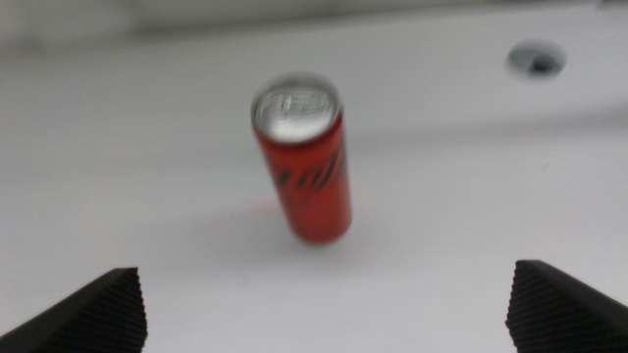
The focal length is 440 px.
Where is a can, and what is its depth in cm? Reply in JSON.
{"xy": [305, 156], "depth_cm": 24.9}
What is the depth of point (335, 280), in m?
0.349
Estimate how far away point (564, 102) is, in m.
0.422
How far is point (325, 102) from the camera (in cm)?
25.6
